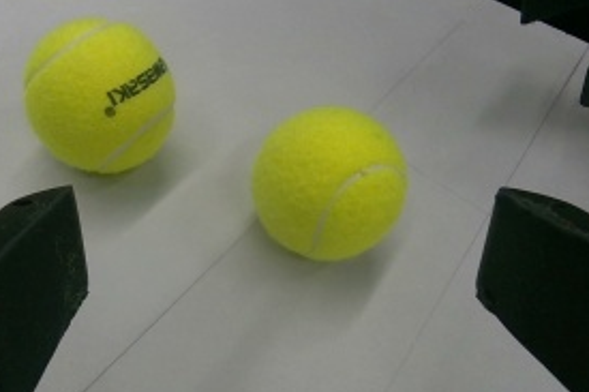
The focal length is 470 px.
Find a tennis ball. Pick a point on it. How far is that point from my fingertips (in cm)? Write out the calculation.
Where the fingertips would meet: pixel (272, 230), depth ≈ 10.8 cm
Tennis ball: pixel (99, 82), depth ≈ 18.3 cm
Forward = object depth - fingertip depth = 18.3 - 10.8 = 7.5 cm
Right of the fingertips ≈ -6.5 cm
Down from the fingertips ≈ -6.2 cm
Distance = √(forward² + right² + down²) = √(7.5² + (-6.5)² + (-6.2)²) = 11.7 cm
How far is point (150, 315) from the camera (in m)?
0.191
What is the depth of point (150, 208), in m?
0.220
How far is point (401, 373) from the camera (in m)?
0.196
